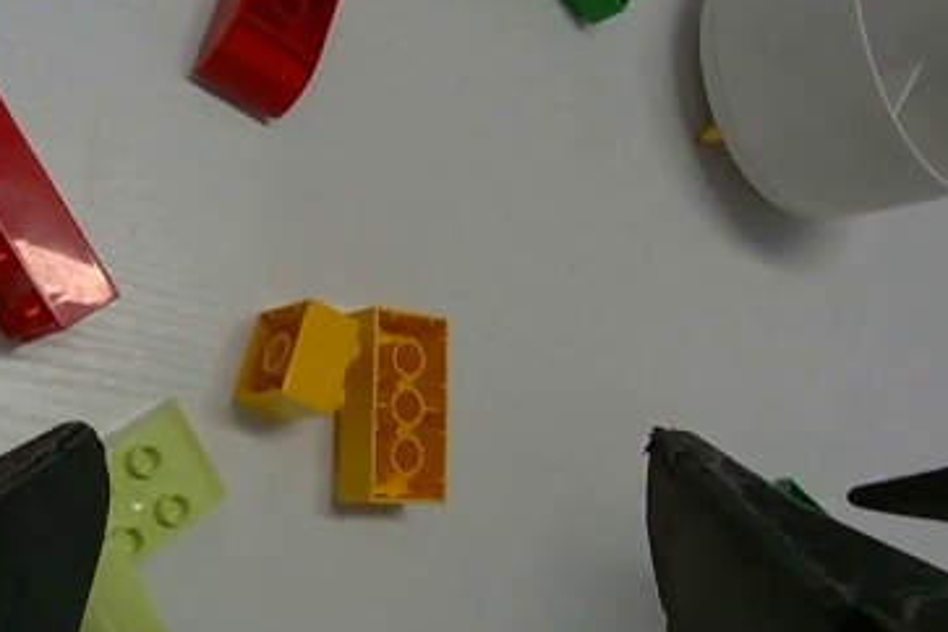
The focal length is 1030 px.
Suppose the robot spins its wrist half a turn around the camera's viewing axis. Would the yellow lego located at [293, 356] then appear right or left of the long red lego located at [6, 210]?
left
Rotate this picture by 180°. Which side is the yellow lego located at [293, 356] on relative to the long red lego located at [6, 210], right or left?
left
